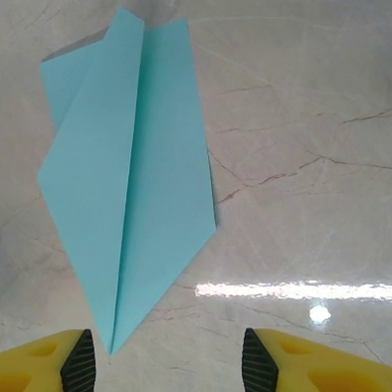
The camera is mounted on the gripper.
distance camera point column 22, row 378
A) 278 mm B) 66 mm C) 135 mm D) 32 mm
B) 66 mm
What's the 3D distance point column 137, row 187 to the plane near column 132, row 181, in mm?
5 mm.
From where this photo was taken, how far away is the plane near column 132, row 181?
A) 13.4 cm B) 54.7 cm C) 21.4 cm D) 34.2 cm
C) 21.4 cm
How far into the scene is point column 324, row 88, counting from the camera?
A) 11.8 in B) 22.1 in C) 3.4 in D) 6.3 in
D) 6.3 in
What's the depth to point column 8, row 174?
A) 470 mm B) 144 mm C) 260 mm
C) 260 mm
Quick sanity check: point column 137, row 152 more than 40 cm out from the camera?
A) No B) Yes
A) No
